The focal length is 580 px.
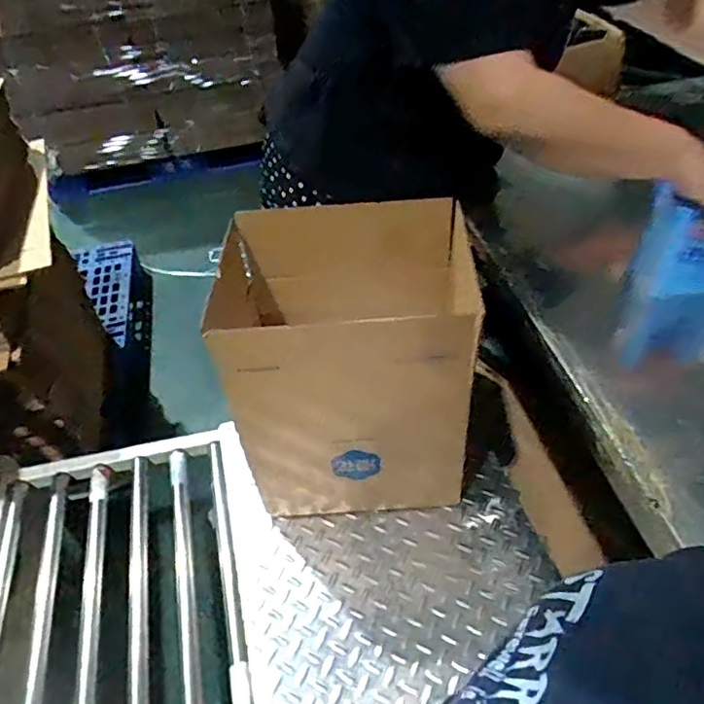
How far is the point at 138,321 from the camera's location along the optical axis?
2.033m

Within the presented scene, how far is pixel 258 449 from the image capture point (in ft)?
2.946

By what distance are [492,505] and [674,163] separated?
0.594 m

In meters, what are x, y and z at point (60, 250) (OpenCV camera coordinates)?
(-0.875, -0.305, 1.755)

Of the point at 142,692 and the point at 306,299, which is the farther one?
the point at 306,299

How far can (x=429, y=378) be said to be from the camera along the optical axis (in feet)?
2.530

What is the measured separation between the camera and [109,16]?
226.9 cm

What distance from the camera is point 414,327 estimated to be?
0.712m

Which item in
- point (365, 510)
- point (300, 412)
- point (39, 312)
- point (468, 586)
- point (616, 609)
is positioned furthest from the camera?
point (39, 312)

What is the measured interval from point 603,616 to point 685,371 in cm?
82.8

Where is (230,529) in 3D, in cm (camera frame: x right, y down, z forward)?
(-20.7, 30.4, 100.1)

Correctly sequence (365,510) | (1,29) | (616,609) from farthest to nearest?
(1,29)
(365,510)
(616,609)

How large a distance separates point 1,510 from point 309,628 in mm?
622

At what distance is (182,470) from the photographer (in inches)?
44.64

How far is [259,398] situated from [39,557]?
1.901 feet

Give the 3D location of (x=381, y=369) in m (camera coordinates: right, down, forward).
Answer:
(0.039, 0.023, 0.762)

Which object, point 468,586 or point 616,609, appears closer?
point 616,609

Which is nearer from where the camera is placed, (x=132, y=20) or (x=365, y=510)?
(x=365, y=510)

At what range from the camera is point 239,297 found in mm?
982

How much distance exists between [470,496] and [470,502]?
12 millimetres

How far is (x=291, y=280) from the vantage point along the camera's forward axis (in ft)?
3.311

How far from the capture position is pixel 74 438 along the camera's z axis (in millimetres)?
1382

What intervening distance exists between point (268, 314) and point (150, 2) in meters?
1.931
